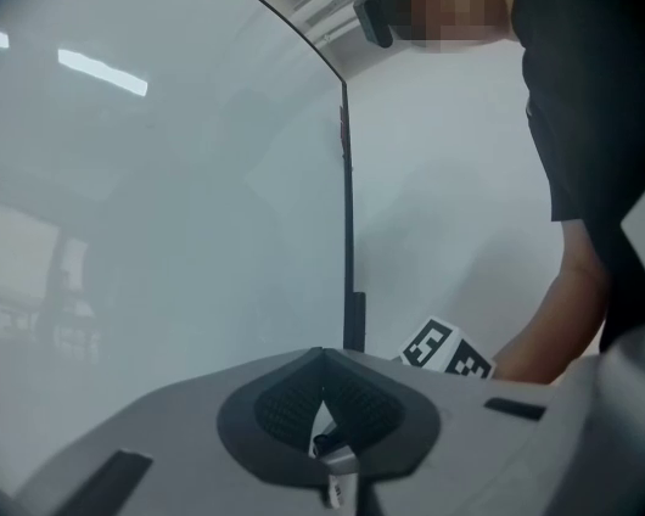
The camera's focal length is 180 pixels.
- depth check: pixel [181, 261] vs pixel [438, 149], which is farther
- pixel [438, 149]
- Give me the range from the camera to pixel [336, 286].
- roughly 9.9 in
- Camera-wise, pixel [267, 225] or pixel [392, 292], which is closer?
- pixel [267, 225]
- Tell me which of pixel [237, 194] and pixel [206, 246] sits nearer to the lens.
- pixel [206, 246]
